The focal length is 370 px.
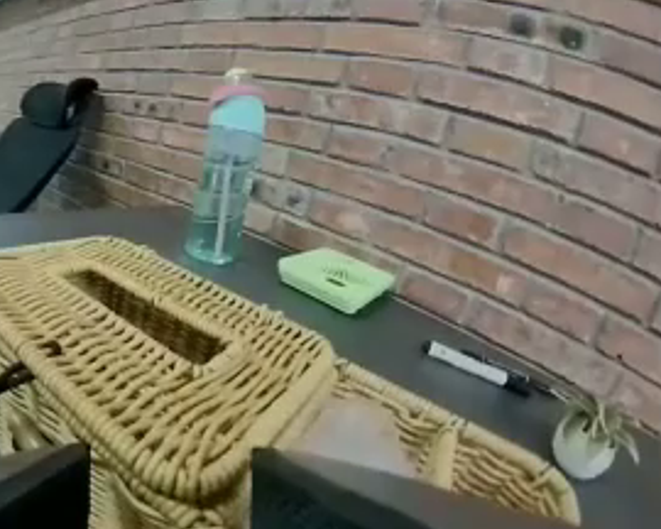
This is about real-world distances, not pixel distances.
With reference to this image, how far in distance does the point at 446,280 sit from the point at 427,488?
562 mm

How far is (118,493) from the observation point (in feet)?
0.315

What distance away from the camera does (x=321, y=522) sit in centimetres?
7.1

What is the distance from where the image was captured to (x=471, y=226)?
23.43 inches

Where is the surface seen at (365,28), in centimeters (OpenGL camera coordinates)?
(8.4, 39.3, -60.2)

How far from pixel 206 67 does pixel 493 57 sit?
1.825ft

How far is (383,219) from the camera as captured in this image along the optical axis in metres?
0.645

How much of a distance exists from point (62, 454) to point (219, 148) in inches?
18.50

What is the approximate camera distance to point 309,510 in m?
0.074

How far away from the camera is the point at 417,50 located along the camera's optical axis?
0.580m

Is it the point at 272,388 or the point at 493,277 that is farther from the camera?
the point at 493,277

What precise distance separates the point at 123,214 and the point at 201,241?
0.231 meters

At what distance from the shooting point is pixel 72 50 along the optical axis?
0.921m

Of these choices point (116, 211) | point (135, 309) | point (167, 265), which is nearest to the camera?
point (135, 309)

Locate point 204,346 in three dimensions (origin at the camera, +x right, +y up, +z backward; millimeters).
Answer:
(-59, -41, -171)

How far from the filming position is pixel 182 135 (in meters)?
0.788

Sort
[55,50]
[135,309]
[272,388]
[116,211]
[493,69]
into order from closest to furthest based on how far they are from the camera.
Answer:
[272,388] → [135,309] → [493,69] → [116,211] → [55,50]

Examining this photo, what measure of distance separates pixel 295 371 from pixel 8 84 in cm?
191.9

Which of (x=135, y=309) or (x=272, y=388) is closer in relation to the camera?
(x=272, y=388)

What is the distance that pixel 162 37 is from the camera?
2.524ft

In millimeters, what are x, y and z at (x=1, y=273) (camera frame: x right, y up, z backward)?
(-164, -4, -138)

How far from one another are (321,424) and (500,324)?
20.14 inches

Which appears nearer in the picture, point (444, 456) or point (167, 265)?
point (444, 456)
